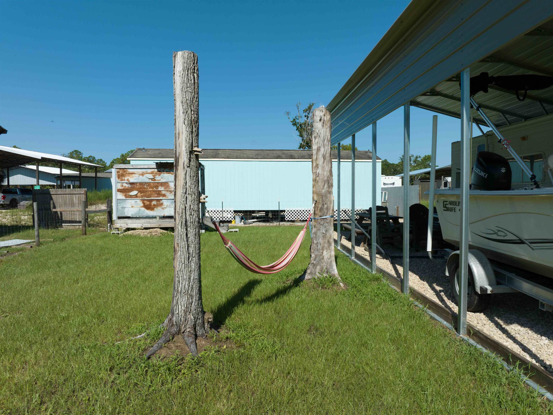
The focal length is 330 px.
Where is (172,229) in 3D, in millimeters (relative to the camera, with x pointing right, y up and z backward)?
(-3878, -803, -12353)

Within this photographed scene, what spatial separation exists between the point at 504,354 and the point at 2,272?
7593 mm

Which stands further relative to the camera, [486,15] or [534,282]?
[534,282]

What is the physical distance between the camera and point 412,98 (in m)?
4.48

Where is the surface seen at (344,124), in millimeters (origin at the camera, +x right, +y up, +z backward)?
(1635, 1987, -7929)

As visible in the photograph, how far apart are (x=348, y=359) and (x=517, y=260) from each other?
86.7 inches

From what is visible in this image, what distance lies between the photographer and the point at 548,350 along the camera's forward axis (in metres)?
3.11

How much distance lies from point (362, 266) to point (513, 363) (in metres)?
3.72

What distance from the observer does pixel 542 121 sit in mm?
5784

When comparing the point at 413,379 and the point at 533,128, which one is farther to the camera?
the point at 533,128

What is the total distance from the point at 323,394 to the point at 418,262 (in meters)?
5.39

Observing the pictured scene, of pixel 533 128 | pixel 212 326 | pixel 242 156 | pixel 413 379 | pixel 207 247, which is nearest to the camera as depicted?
pixel 413 379

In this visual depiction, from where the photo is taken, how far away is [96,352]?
3.02m

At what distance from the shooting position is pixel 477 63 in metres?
5.04

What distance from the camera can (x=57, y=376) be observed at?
2.71 m

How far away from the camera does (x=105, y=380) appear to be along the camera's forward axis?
2.64m

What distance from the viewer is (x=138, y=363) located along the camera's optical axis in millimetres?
2832

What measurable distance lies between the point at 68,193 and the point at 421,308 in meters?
14.3

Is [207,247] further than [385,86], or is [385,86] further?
[207,247]

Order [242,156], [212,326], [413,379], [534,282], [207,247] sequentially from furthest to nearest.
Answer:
[242,156]
[207,247]
[534,282]
[212,326]
[413,379]

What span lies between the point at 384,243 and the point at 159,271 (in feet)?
17.3

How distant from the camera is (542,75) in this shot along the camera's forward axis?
16.7 feet

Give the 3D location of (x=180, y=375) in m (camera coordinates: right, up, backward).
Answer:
(-0.79, -1.38, -2.73)
